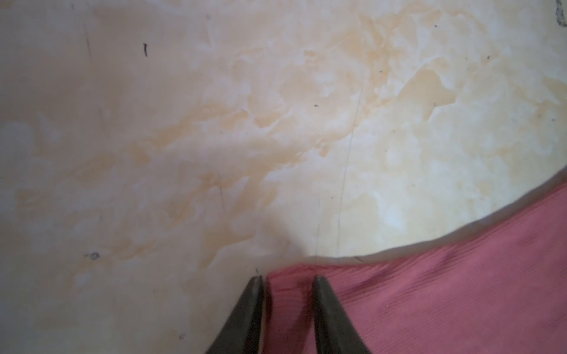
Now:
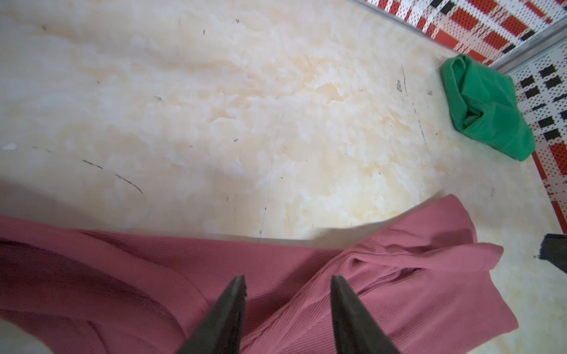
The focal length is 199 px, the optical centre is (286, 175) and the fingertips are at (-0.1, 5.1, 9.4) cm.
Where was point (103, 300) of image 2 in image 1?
out of view
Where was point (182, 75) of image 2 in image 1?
[125, 182]
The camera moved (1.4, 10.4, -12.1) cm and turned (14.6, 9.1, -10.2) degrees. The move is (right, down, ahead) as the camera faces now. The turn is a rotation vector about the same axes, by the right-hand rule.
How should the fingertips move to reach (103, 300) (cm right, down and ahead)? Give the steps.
Same point in image 1: out of view, so can't triangulate
Depth ≈ 12.9 cm
Right of the camera ≈ -11.9 cm
Down from the camera ≈ 7.6 cm
Offset = (right, down, depth) − fingertips = (-11.9, 7.6, 12.9) − (-0.1, 5.1, 9.4) = (-11.8, 2.5, 3.5) cm
Between the fingers? no
